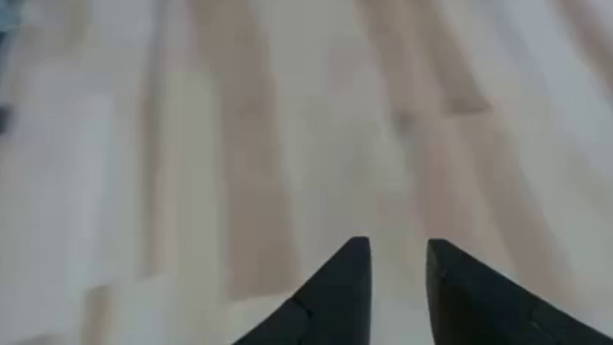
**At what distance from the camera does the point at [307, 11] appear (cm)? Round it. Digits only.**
44

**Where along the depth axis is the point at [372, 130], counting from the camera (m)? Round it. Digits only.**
0.36

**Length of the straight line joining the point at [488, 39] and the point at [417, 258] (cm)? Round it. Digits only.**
21

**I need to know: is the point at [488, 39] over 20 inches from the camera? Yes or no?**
no

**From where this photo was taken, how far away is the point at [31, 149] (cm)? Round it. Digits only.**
40

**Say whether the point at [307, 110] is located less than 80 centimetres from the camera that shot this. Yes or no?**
yes

